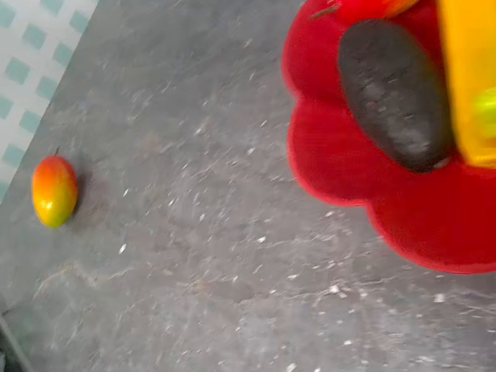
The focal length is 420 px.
Suppose the picture is rotated 270 degrees counterclockwise. Is the dark avocado then in the bottom or top half? -> bottom
If you cut the picture in two and binned the half without the part of the red scalloped fruit bowl at (462,219), which half, right or left, did you bin? -> left
